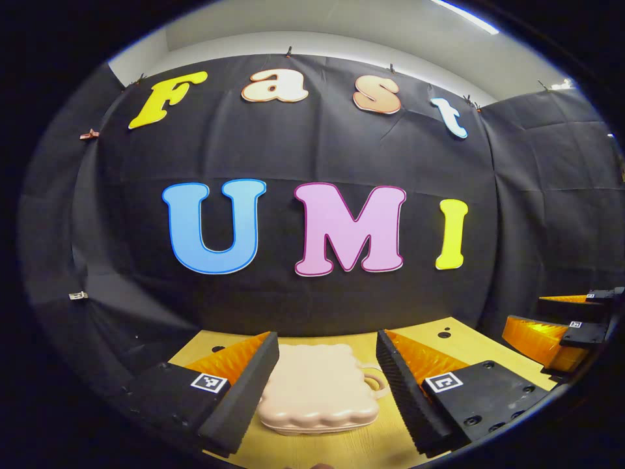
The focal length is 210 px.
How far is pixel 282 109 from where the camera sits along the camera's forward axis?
57.8 cm

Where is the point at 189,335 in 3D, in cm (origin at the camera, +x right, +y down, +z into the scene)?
(-50.9, 45.0, 65.1)

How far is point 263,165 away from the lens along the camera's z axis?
591mm

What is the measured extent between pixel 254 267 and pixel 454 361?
1.964 ft

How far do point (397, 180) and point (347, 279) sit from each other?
15.66 inches

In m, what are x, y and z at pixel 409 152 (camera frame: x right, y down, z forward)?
(0.334, -0.334, 0.634)

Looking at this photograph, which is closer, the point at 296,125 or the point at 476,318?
the point at 296,125

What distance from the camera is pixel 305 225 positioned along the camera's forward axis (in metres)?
0.61

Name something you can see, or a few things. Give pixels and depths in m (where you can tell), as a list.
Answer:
- wooden desk [465, 345]: 0.511 m
- small pink suitcase [318, 391]

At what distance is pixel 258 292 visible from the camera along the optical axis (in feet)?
2.07

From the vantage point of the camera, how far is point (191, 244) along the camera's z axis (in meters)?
0.58

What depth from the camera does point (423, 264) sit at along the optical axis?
65.4cm

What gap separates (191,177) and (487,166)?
3.977ft

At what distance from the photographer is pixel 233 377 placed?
0.253 feet

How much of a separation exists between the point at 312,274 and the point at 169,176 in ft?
1.98

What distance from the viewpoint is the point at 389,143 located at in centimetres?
62.4
